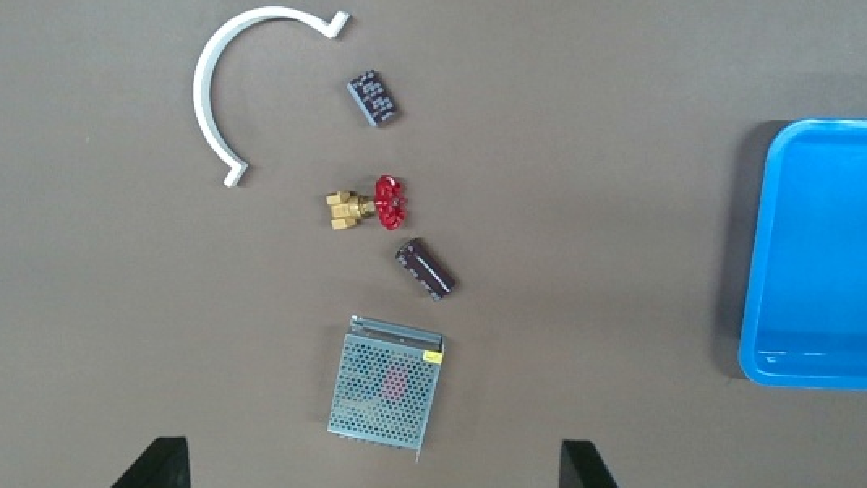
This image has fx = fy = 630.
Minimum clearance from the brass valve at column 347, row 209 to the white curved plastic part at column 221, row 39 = 7.9cm
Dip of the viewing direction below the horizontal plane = 77°
